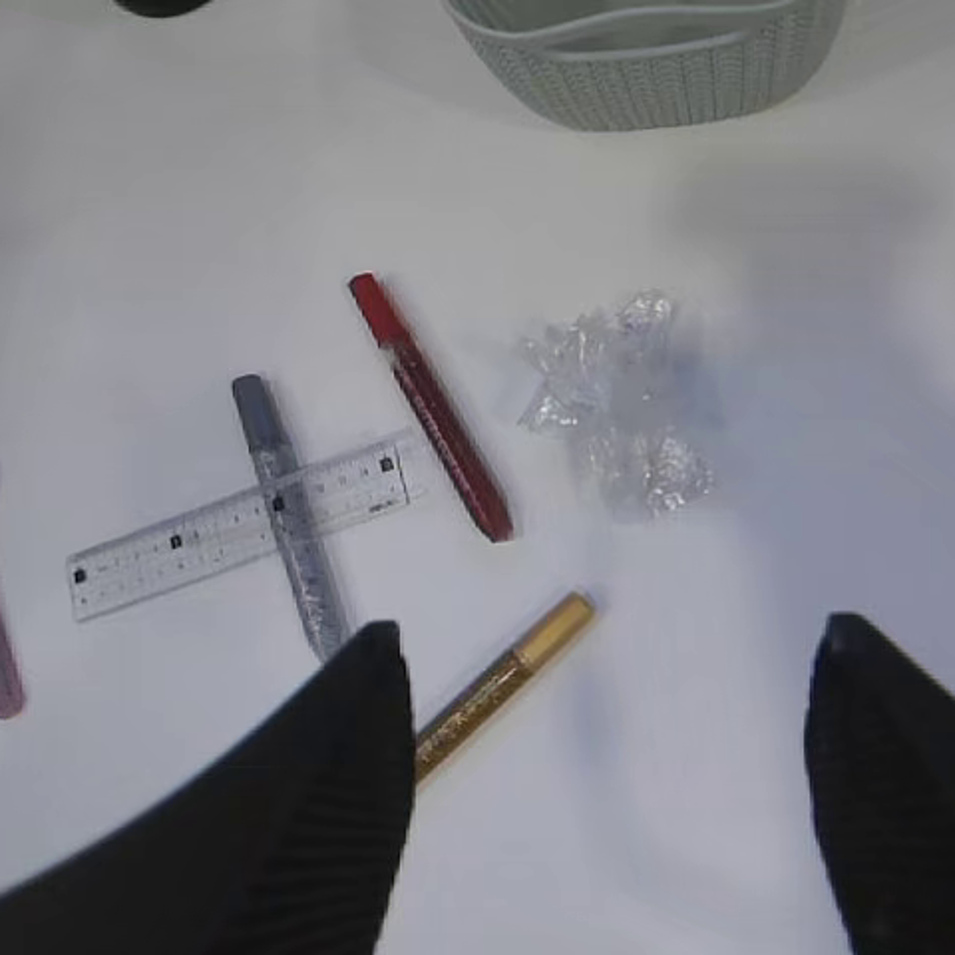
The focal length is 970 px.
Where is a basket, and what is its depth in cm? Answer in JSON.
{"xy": [595, 64], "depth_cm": 34.5}
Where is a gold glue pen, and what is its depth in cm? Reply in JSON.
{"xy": [568, 617], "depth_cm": 37.1}
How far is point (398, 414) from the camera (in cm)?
40.8
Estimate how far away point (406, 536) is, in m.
0.398
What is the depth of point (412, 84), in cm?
43.8
